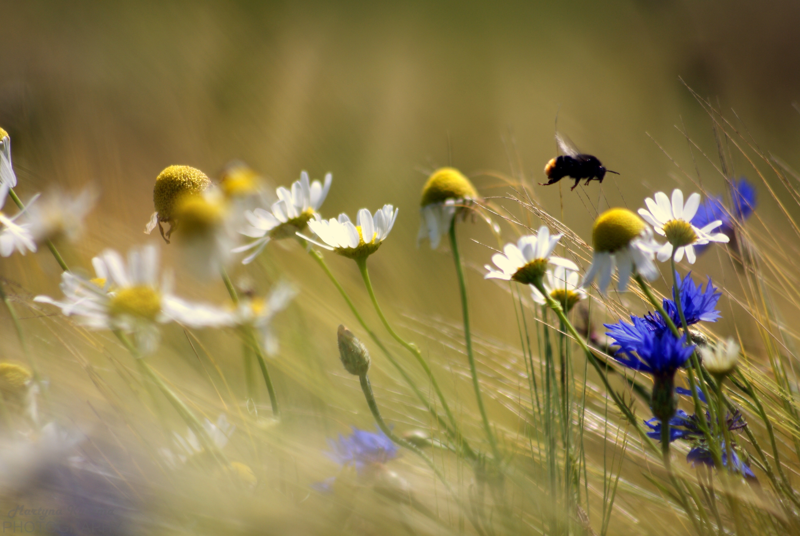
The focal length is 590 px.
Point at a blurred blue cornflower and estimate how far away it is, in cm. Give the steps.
Location: (724, 214)
Edges: (694, 248), (754, 187)
Size in pixels = √((754 - 694)² + (248 - 187)²) = 86 px
True size ≈ 2.1 cm
Depth = focal length × true size / size in pixels = 590 × 2.1 / 86 = 14.4 cm
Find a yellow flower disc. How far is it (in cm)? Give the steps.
Location: (176, 188)
Edges: (154, 206), (198, 169)
Size in pixels = √((198 - 154)² + (206 - 169)²) = 57 px
True size ≈ 1.0 cm
Depth = focal length × true size / size in pixels = 590 × 1.0 / 57 = 10.4 cm
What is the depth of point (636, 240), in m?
0.093
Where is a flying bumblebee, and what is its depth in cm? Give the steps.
Location: (574, 165)
Edges: (550, 160), (618, 173)
Size in pixels = √((618 - 550)² + (173 - 160)²) = 69 px
True size ≈ 1.8 cm
Depth = focal length × true size / size in pixels = 590 × 1.8 / 69 = 15.4 cm
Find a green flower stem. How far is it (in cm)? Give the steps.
Location: (469, 341)
Edges: (454, 216), (498, 461)
Size in pixels = √((498 - 454)² + (461 - 216)²) = 249 px
True size ≈ 4.9 cm
Depth = focal length × true size / size in pixels = 590 × 4.9 / 249 = 11.6 cm
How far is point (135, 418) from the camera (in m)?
0.099
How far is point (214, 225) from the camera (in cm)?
6.2
